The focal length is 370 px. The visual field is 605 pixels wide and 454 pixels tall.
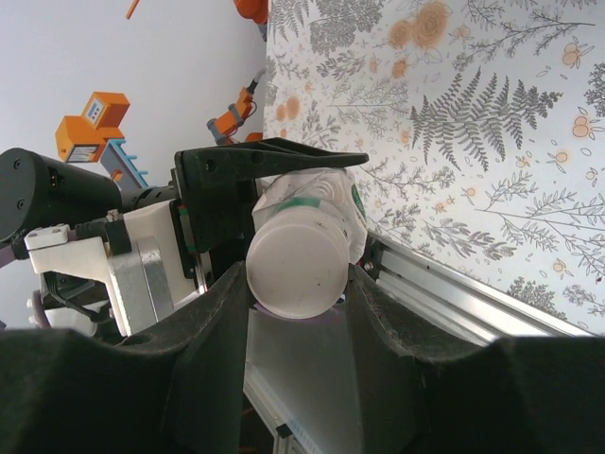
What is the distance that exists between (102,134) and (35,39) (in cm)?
15.7

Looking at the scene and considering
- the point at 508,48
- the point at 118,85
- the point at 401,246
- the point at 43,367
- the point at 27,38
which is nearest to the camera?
the point at 43,367

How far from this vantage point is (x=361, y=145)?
0.513 m

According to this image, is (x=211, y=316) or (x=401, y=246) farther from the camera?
(x=401, y=246)

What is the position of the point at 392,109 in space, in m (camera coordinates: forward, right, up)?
(0.461, 0.110, 0.145)

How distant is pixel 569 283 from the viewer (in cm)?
32.3

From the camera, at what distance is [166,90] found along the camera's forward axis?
671mm

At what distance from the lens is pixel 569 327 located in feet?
1.075

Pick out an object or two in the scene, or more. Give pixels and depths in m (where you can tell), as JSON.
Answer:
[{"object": "white cap", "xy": [295, 270], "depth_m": 0.134}, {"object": "bottle", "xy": [319, 200]}]

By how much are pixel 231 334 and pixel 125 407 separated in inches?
1.95

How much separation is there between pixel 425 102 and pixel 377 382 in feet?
1.323

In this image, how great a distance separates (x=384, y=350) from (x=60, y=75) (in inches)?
27.22

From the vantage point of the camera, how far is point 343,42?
518mm

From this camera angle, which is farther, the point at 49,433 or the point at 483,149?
the point at 483,149

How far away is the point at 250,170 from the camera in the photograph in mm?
226

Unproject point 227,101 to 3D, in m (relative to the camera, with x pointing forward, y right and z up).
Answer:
(0.743, -0.154, 0.248)

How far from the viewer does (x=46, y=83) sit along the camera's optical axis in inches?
22.39

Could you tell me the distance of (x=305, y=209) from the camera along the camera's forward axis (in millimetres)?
144
